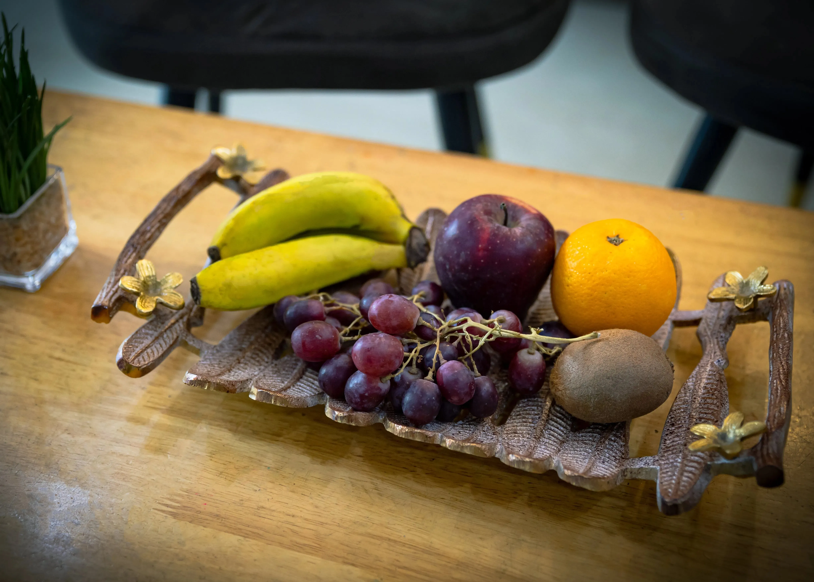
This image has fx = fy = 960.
longest side of the bunch of red grapes at pixel (408, 350) = 0.16 m
longest side of the yellow banana at pixel (290, 270) = 0.14 m
longest side of the leaf-shaped metal tray at pixel (516, 416) = 0.40 m
longest side of the bunch of bananas at pixel (306, 240) = 0.14 m
the dark red apple est. width = 0.08 m
